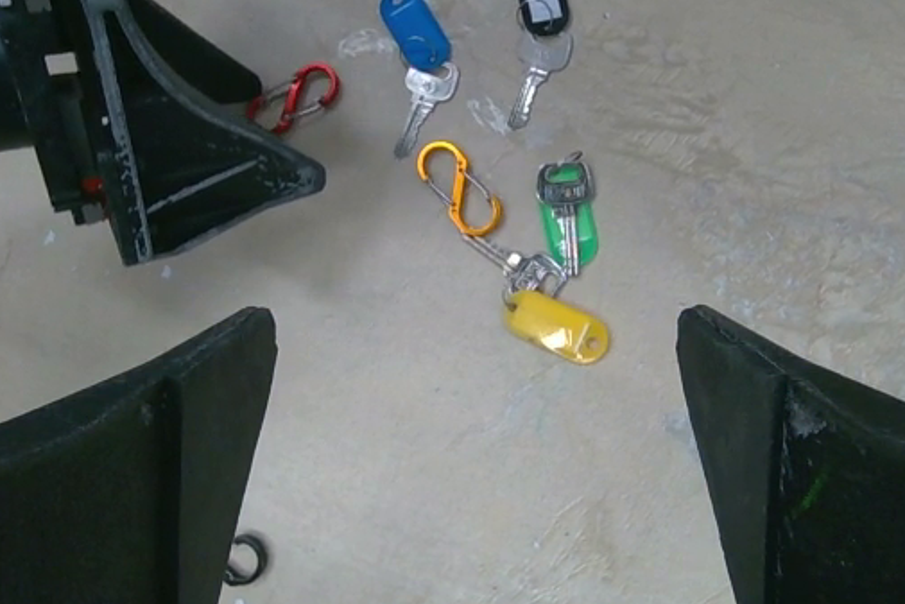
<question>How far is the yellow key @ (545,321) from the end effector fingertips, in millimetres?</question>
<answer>171 mm</answer>
